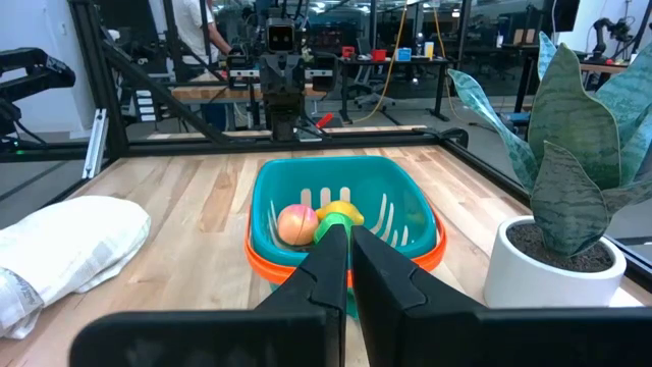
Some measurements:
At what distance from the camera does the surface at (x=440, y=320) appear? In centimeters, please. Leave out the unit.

4.5

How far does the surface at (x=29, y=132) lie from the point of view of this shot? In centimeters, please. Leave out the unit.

90.2

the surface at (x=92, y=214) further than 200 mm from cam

Yes.

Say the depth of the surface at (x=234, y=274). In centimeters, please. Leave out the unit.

46.0

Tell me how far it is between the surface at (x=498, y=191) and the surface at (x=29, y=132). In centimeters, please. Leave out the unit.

119.9

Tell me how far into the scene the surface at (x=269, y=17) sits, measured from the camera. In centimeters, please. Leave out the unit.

68.9

